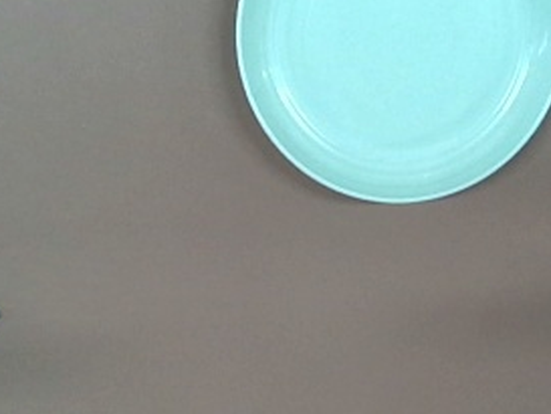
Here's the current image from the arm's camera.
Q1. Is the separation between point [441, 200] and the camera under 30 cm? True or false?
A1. False.

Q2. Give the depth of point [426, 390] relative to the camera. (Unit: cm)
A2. 55.4 cm.

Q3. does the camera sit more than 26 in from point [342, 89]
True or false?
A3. False.

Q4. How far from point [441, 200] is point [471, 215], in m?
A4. 0.023 m.

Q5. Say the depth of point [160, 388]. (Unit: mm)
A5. 570 mm.

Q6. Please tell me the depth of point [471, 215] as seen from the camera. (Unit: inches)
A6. 20.5 in.

